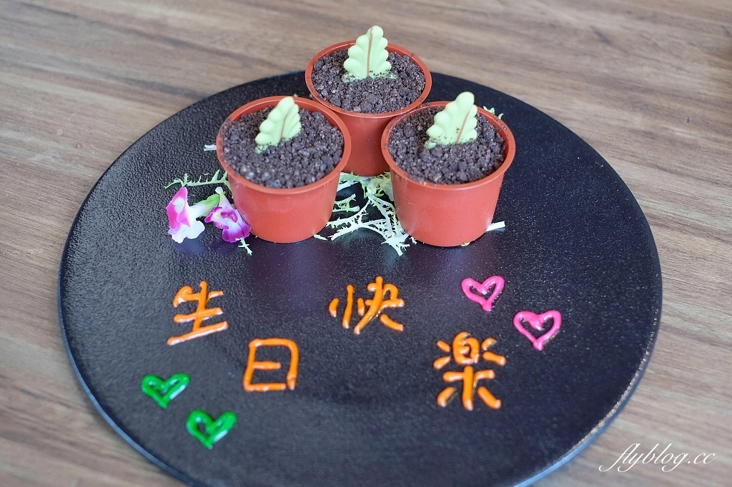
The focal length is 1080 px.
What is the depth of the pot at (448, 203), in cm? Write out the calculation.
Opposite edges: (447, 101), (447, 246)
Real size ~ 7.9 cm
Apparent size = 246 - 101 = 145 px
Depth = focal length * real size / apparent size = 1080 * 7.9 / 145 = 58.8 cm
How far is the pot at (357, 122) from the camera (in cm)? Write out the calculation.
Opposite edges: (354, 40), (354, 174)
Real size ~ 7.7 cm
Apparent size = 174 - 40 = 134 px
Depth = focal length * real size / apparent size = 1080 * 7.7 / 134 = 62.1 cm
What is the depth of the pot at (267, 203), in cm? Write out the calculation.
Opposite edges: (284, 95), (284, 243)
Real size ~ 8.0 cm
Apparent size = 243 - 95 = 148 px
Depth = focal length * real size / apparent size = 1080 * 8.0 / 148 = 58.4 cm
